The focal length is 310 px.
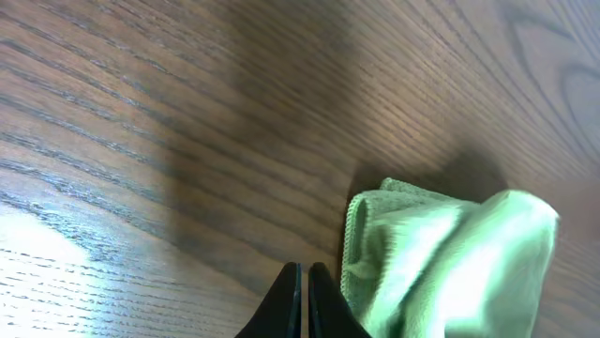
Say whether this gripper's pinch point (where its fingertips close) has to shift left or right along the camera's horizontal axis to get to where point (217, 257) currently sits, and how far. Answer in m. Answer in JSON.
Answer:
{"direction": "left", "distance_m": 0.041}

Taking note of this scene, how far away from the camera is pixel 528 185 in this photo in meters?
0.26

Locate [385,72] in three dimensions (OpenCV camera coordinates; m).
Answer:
(0.051, -0.060, 0.188)

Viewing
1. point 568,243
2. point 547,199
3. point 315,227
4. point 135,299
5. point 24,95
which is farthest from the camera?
point 568,243

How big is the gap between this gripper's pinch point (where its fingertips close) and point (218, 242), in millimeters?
67

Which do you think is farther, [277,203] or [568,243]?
[568,243]

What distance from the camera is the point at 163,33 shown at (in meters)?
0.13

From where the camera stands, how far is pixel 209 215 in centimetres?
14.6

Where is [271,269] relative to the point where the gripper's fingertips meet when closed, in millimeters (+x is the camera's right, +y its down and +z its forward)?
(-16, 20, 67)

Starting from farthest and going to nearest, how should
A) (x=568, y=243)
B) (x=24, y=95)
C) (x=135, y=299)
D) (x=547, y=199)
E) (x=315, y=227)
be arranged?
(x=568, y=243) → (x=547, y=199) → (x=315, y=227) → (x=135, y=299) → (x=24, y=95)

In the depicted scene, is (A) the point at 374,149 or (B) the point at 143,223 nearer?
(B) the point at 143,223

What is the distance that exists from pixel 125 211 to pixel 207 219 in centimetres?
3.5

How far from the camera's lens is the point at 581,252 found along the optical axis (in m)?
0.32

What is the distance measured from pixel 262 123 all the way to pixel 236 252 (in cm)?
6.6

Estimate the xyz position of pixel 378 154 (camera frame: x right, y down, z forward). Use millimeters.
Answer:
(47, -10, 189)

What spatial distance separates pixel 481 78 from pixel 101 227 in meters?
0.26

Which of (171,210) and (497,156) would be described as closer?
(171,210)

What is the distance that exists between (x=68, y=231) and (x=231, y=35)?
11.0 centimetres

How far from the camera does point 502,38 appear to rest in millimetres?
237

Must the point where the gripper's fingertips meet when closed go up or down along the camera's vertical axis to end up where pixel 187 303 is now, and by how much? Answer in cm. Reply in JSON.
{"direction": "down", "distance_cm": 3.0}

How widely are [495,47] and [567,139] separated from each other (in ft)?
0.44

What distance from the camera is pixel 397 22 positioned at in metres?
0.19

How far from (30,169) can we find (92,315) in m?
0.07

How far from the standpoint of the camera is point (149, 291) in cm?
13.6

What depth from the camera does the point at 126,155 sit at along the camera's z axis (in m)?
0.13

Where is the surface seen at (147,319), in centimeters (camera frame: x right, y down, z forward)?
(-7.0, 6.8, 13.7)

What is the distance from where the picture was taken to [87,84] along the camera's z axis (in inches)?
4.80
